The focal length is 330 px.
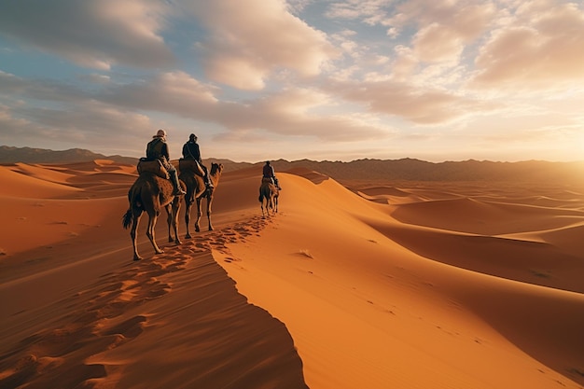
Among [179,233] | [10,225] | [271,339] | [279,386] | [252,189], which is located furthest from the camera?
[252,189]

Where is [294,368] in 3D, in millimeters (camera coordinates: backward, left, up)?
(-2604, -18, -1353)

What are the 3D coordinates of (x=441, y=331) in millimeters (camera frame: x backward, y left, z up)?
(-6602, -2960, -2711)

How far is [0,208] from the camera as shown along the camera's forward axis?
17.2 metres

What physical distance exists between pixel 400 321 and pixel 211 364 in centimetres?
448

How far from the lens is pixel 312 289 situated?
6.60m

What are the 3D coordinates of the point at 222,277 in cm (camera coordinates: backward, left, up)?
(-536, 112, -133)

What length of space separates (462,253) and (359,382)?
56.8ft

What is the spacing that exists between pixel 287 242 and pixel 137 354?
7.50 metres

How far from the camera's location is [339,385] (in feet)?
8.71

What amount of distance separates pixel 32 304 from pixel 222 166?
25.3 feet

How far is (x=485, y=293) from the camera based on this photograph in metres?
9.55

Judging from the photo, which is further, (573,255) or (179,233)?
(573,255)

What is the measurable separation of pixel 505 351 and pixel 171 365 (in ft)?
22.4

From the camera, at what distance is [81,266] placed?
8961mm

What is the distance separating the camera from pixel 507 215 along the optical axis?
34.1 m

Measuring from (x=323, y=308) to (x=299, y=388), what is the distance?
114 inches

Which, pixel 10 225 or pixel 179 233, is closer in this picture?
pixel 179 233

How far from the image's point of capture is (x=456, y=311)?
841 cm

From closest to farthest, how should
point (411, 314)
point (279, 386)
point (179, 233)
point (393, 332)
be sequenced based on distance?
point (279, 386) → point (393, 332) → point (411, 314) → point (179, 233)

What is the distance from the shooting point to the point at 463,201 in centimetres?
3644

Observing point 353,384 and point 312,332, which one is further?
point 312,332

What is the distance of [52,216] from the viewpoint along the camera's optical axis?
17859 millimetres
